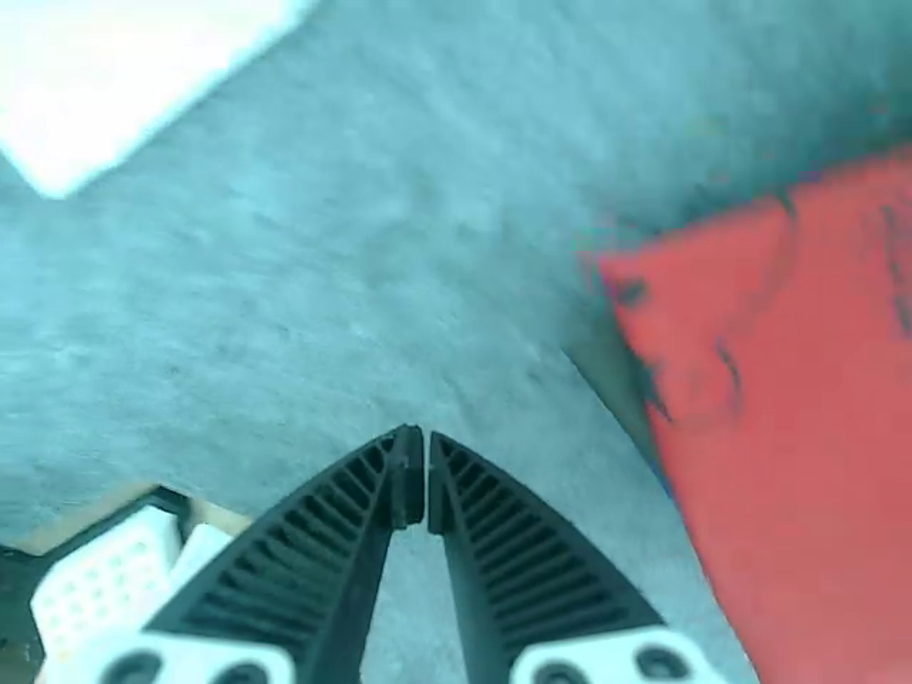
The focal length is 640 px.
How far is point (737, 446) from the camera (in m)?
0.193
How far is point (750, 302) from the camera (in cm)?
18.8
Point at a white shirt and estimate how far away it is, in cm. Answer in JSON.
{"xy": [116, 73], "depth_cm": 20.0}
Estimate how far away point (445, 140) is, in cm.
21.5
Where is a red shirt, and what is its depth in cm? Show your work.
Location: (798, 413)
Edges: (739, 208), (739, 637)
Span in pixels = 637 − 208 = 429 px
Actual span ≈ 13.0 cm
Depth = focal length × actual span ÷ span in pixels = 640 × 13.0 ÷ 429 = 19.4 cm
